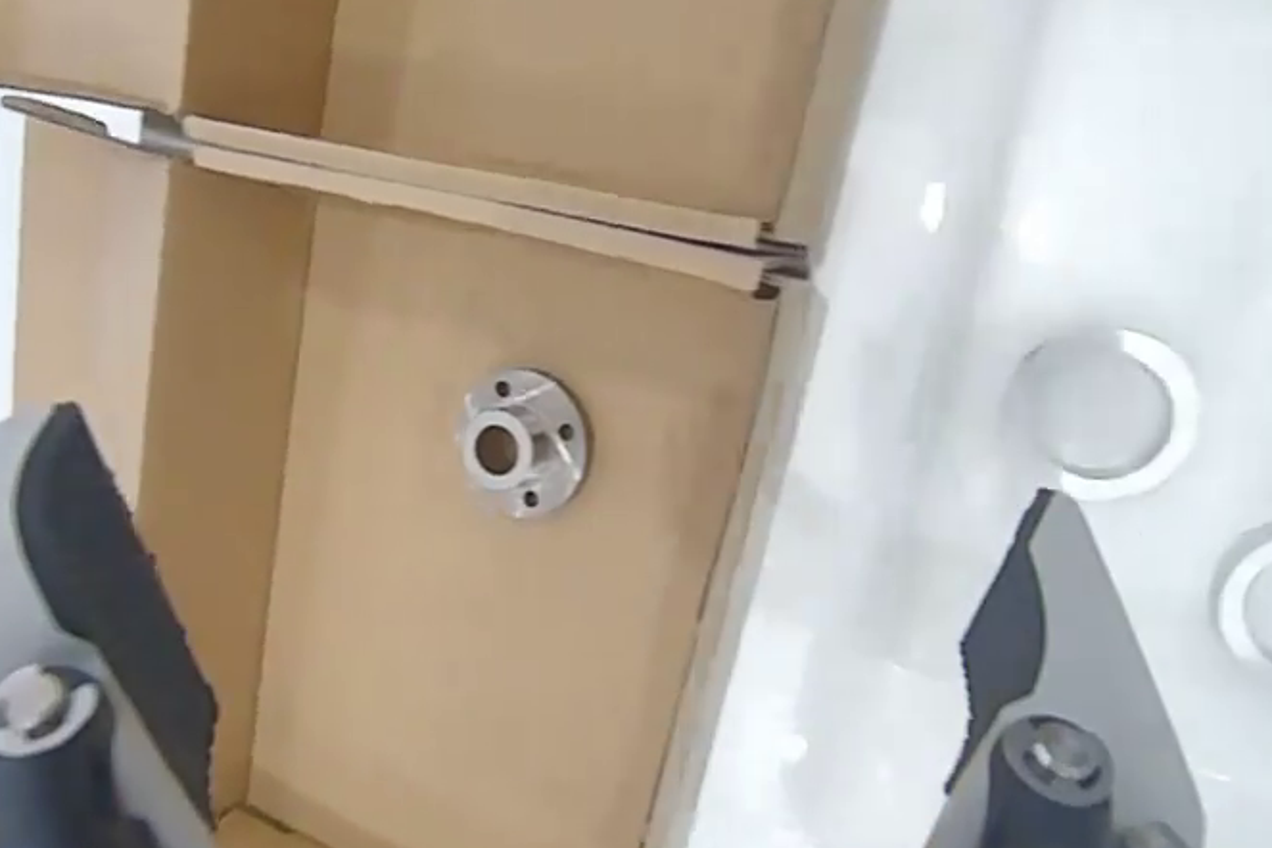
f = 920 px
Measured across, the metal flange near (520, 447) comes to 4.7 cm.
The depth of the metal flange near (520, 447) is 32.9 cm.
